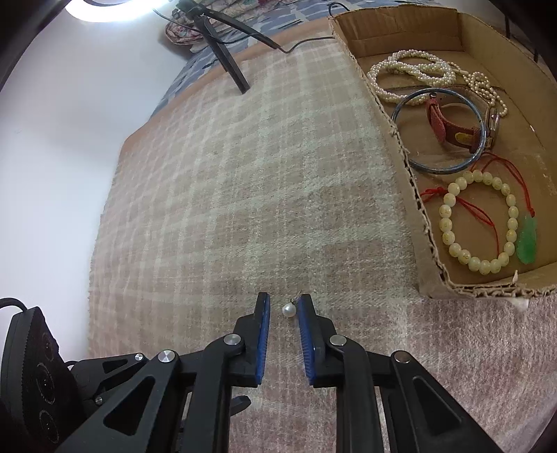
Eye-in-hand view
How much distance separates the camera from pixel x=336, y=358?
6.6 cm
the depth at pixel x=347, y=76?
16.5 cm
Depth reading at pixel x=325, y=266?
13.1 cm
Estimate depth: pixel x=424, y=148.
11.1 cm
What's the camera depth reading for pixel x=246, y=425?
12.3 cm
